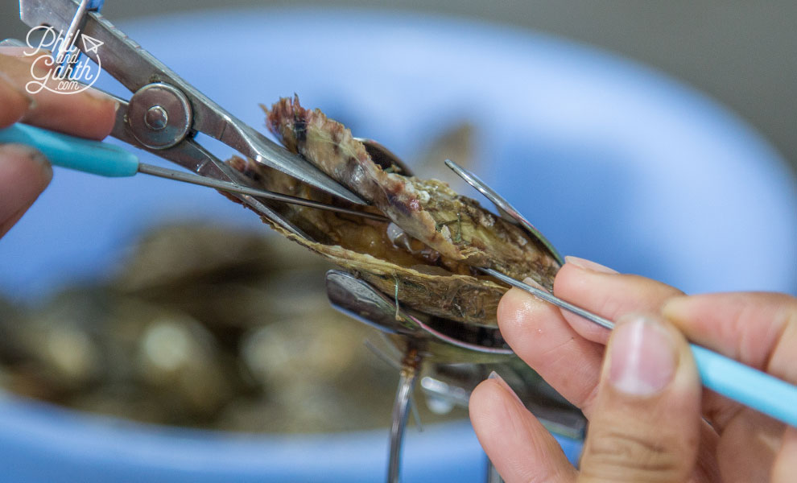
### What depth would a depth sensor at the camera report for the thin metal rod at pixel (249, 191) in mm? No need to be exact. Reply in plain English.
Maybe 170 millimeters.

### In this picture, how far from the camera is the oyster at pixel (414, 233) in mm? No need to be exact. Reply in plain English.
183 millimeters or so.

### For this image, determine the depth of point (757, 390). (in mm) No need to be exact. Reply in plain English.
I'd say 145 millimeters.

